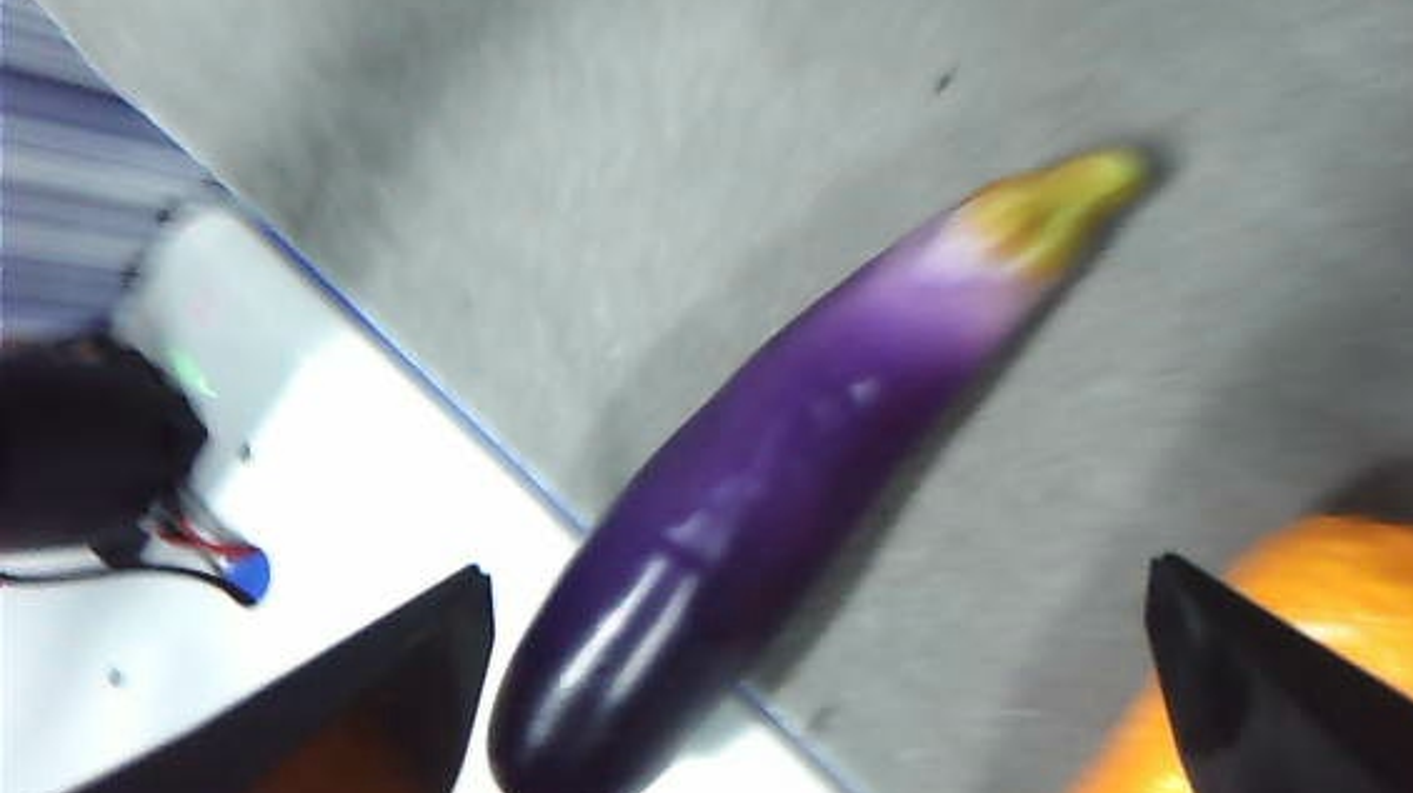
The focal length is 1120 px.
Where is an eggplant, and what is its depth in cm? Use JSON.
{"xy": [801, 454], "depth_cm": 23.8}
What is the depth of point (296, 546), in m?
0.35
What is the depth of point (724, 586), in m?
0.24
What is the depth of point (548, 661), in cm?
23.8
